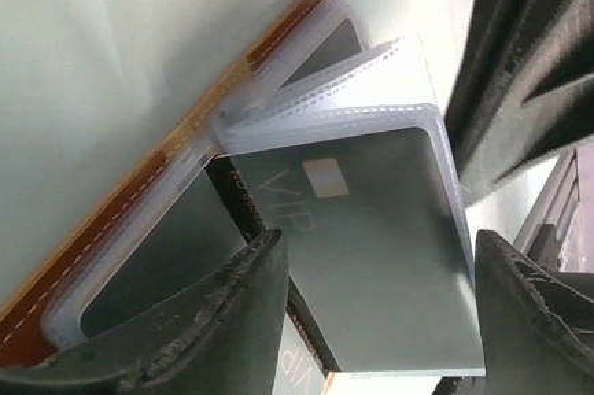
(1) Range to the brown card holder near [8, 343], in metres? A rough figure will do.
Solution: 0.10 m from the camera.
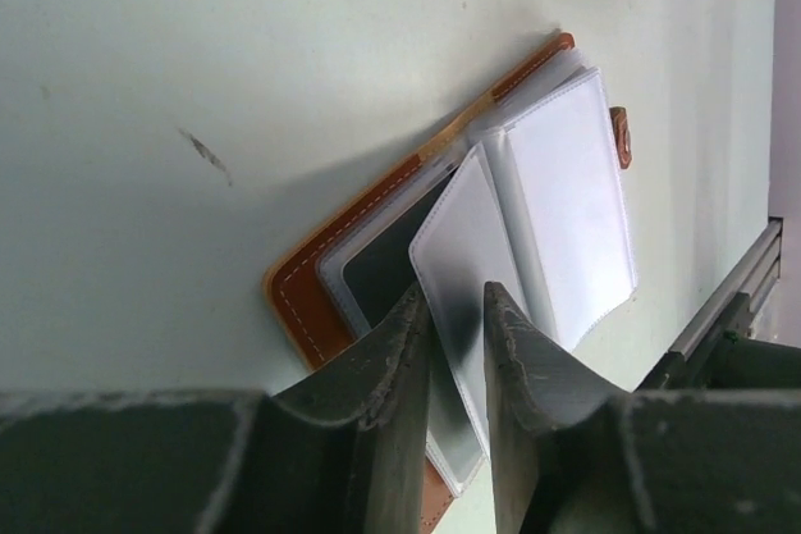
(2) Range to the brown card holder near [294, 291], in metres? A rough figure will do.
Solution: 0.13 m from the camera.
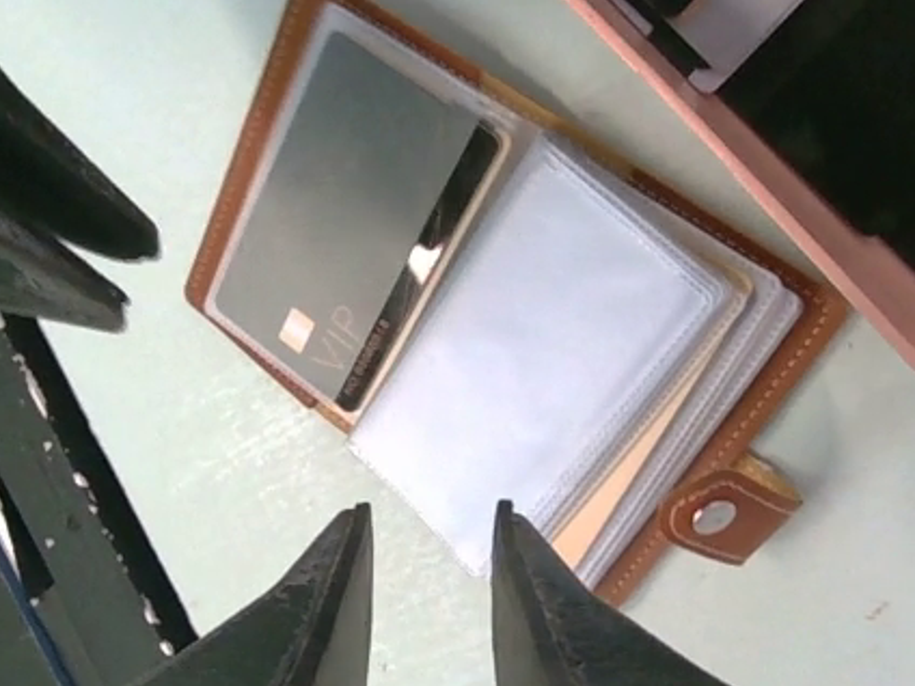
(3) Range to the dark grey credit card near [383, 158], in metres? A rough figure will do.
Solution: 0.23 m from the camera.
